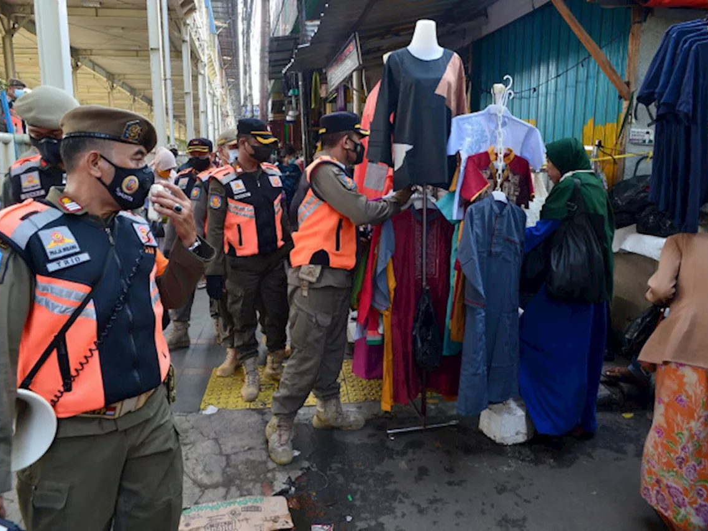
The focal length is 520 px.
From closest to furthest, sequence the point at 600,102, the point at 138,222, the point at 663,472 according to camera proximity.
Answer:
the point at 138,222 → the point at 663,472 → the point at 600,102

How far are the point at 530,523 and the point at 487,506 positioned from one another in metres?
0.26

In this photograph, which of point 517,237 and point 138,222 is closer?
point 138,222

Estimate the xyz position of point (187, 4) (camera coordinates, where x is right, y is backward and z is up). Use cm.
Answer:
(-469, -1460, 736)

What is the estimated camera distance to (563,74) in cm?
602

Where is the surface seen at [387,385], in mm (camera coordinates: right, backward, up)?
(247, -3754, -873)

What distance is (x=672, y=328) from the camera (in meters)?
2.69

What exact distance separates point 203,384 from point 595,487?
10.8ft

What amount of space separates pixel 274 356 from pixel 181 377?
913 millimetres

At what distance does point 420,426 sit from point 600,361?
1.40m

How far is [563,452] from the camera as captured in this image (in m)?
3.61

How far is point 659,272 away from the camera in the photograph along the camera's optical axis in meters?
2.78

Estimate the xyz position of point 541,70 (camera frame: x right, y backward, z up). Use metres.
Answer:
(2.35, -6.45, 2.45)

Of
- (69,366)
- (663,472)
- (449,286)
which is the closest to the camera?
(69,366)

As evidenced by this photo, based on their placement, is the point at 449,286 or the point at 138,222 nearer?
the point at 138,222

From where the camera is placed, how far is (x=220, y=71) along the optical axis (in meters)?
47.7

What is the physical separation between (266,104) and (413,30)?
12.6 m

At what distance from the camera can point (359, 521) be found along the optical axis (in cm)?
292

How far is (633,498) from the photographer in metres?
3.12

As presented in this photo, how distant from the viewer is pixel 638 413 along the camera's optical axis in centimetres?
417

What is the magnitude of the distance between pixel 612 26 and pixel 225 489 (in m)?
5.50

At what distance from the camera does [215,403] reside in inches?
172

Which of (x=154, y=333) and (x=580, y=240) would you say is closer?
(x=154, y=333)
